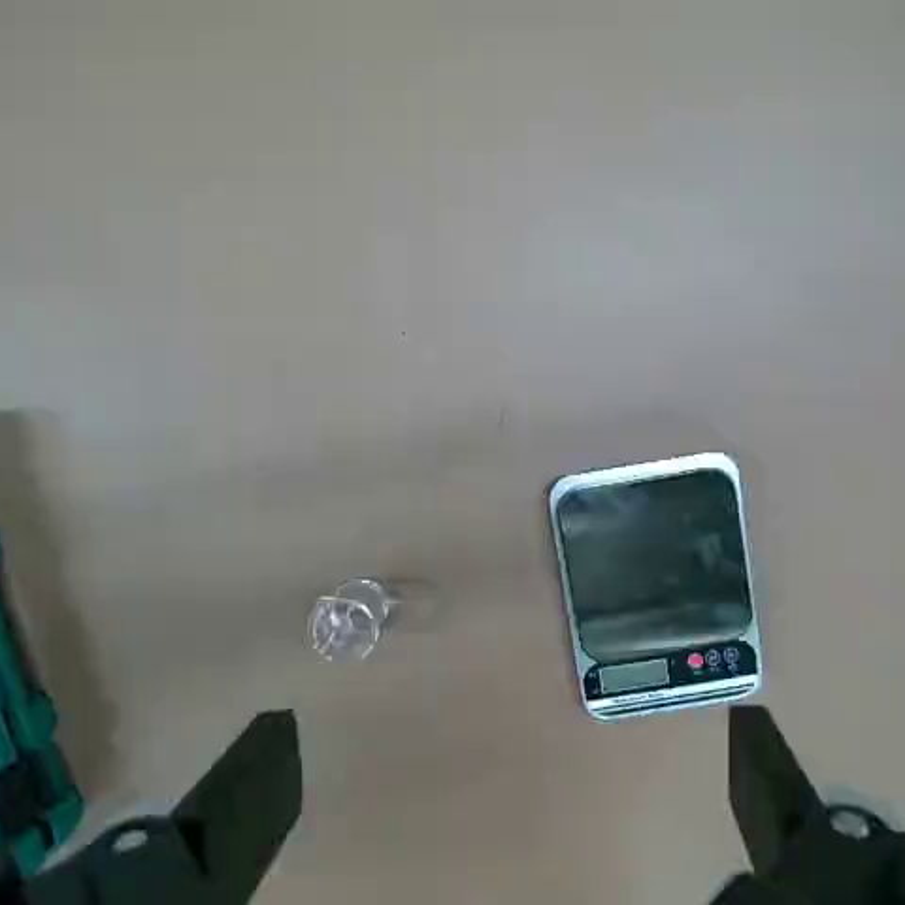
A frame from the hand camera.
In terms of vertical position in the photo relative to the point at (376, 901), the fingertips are further up.
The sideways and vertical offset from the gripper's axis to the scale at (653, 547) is 77 mm right and 61 mm down.
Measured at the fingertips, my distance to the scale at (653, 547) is 405 mm.
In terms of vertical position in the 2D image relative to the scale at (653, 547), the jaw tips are further down.
